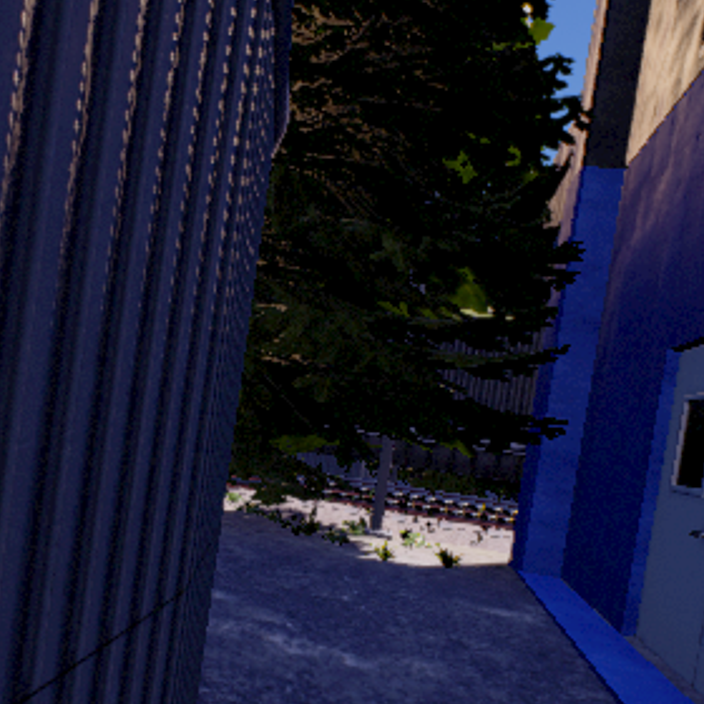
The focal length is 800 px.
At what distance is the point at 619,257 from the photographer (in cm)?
1009

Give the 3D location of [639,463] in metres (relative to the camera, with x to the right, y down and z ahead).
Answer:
(2.51, 1.06, 7.64)

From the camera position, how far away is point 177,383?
6.03ft

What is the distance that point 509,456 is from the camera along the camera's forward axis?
17487 millimetres

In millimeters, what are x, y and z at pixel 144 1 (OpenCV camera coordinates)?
(-363, -585, 1412)

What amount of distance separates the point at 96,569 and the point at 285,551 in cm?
791

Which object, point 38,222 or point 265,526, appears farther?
point 265,526

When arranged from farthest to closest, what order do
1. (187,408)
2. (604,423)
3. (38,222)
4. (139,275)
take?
(604,423), (187,408), (139,275), (38,222)

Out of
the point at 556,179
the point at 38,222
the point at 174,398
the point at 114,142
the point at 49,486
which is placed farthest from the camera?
the point at 556,179

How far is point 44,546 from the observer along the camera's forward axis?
1.19 m

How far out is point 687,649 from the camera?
5.95 m

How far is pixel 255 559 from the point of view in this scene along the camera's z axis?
8281 millimetres

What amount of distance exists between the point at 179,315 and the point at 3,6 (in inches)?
35.6

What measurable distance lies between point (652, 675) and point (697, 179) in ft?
13.5

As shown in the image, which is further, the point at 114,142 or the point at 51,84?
the point at 114,142

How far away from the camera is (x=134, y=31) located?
4.52 feet

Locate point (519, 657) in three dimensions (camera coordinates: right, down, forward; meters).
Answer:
(1.20, 2.28, 5.96)

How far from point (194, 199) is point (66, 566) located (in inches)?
35.2

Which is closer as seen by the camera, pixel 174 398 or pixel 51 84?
pixel 51 84

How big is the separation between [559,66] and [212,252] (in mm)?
6988

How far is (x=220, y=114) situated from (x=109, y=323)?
0.77 metres

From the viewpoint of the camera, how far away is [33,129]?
106 cm

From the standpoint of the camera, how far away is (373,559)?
960 centimetres
